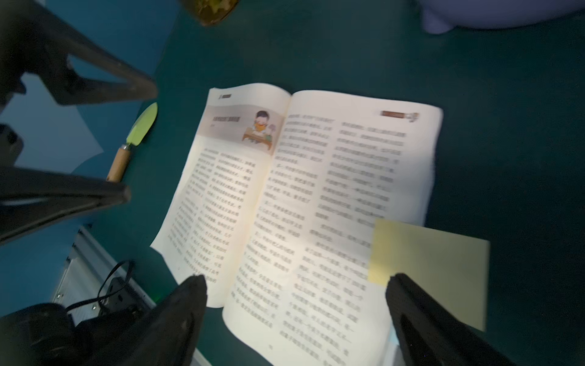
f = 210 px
In this photo, the way the yellow sticky note must go, left or right, to reach the book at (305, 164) is left.
The yellow sticky note, when compared with the exposed inner page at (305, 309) in the photo, sits on the right.
Considering only the image's vertical axis, the way the exposed inner page lies from the book is down.
The yellow sticky note is the target; the vertical direction the book needs to travel in the image is down.
